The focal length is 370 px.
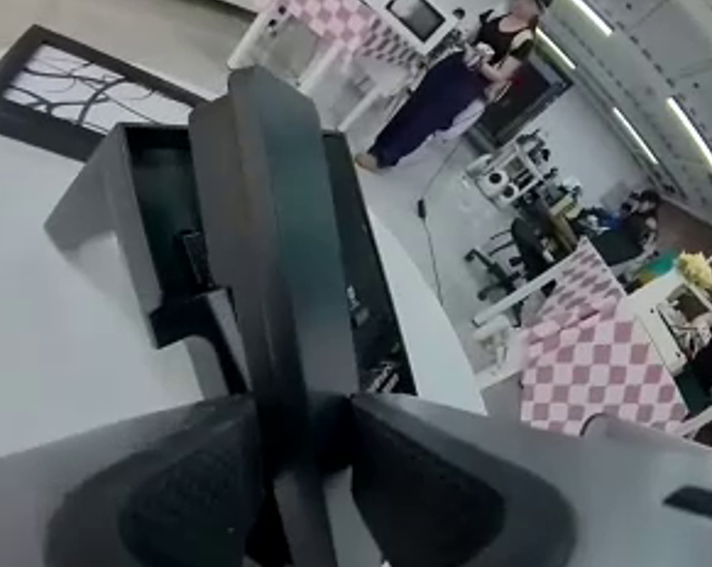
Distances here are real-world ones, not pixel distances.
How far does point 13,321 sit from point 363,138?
9.237 feet

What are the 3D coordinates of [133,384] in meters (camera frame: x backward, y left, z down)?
(-0.136, 0.090, 0.045)

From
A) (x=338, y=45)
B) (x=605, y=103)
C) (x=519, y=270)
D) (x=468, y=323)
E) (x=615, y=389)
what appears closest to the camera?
(x=615, y=389)

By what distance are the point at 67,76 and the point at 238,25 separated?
9.237 feet

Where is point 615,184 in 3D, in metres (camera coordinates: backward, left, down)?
(-4.834, -3.839, -1.310)

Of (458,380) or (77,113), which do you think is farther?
(458,380)

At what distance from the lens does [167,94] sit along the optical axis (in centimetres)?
23.3

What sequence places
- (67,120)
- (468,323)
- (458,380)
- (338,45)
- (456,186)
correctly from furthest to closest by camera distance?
(456,186), (468,323), (338,45), (458,380), (67,120)

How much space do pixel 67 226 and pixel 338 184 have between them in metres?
0.117

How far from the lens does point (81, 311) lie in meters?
0.133

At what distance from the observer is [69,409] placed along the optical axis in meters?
0.113

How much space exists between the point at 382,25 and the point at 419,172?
182.4cm

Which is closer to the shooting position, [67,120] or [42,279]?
[42,279]

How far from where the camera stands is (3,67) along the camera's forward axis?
129mm

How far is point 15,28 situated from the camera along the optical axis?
2.613ft

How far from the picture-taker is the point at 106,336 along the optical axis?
0.447ft

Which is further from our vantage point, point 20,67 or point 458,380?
point 458,380

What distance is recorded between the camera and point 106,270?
14.9cm

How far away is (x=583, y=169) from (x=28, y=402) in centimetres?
615.9

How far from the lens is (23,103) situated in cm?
13.6

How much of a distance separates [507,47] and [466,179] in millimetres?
2768

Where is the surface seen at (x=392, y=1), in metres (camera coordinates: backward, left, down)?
(-1.421, -0.212, -1.298)

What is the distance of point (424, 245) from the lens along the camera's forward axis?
231.3 cm
